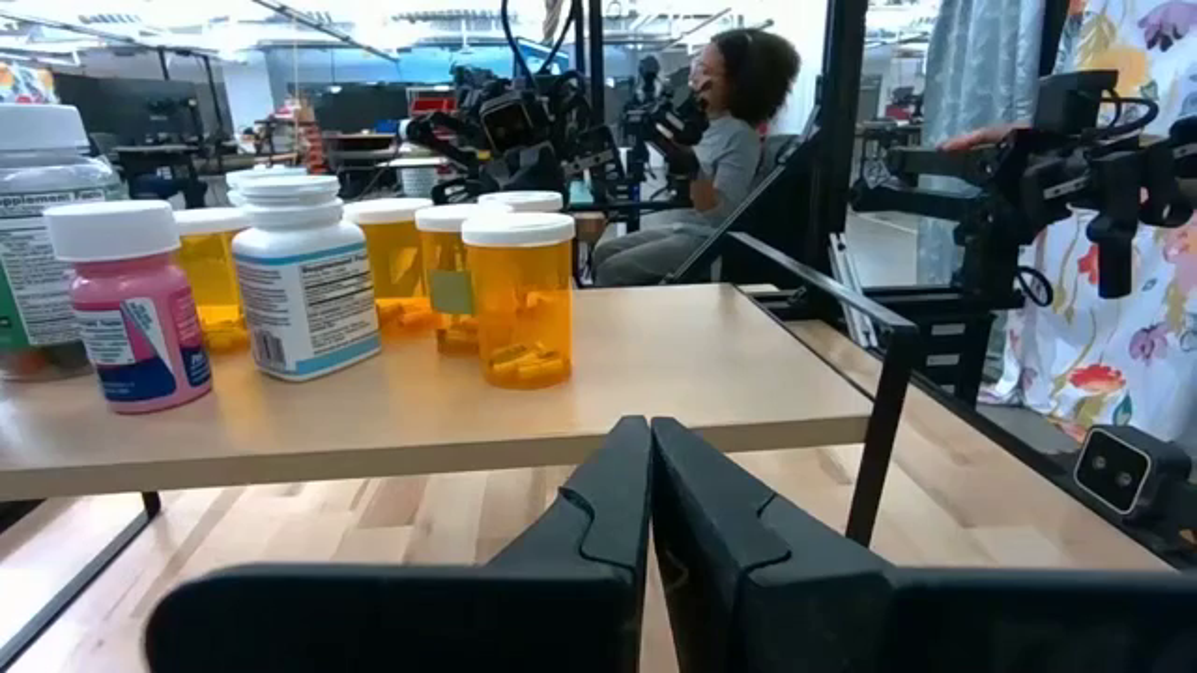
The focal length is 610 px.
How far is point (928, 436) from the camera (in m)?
0.489
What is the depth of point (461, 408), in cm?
23.7
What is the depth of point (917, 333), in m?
0.211
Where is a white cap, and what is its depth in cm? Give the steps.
Position in the image: (105, 230)
Endpoints: (109, 203), (113, 261)
Span in the image = √((113 - 109)² + (261 - 203)²) = 58 px
Actual span ≈ 2.1 cm
Distance = focal length · actual span / span in the image = 610 · 2.1 / 58 = 22.1 cm
